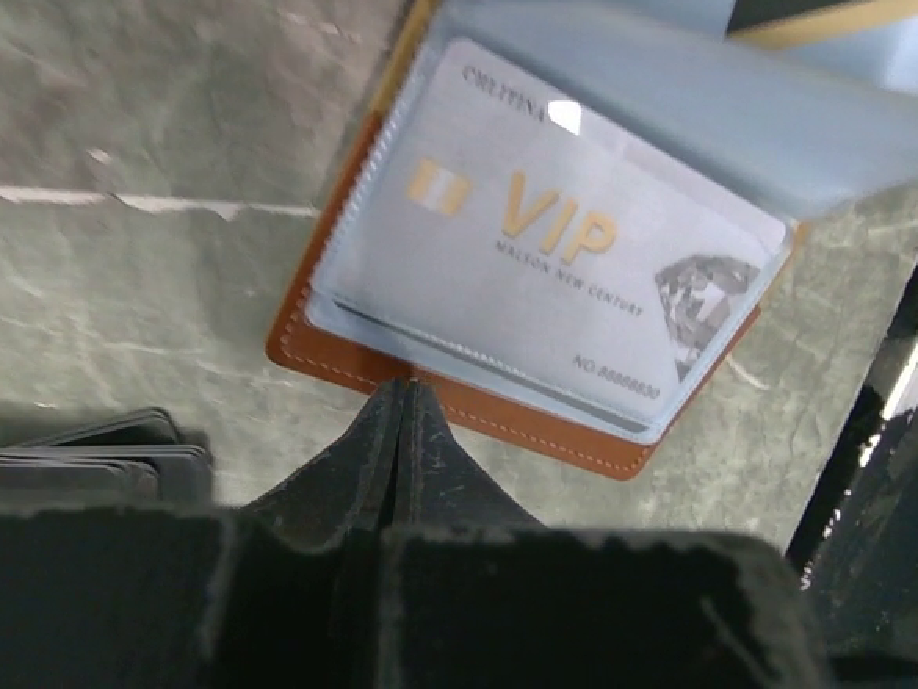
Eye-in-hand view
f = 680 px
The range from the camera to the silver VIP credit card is 5.3 inches.
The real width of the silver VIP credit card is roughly 2.2 inches.
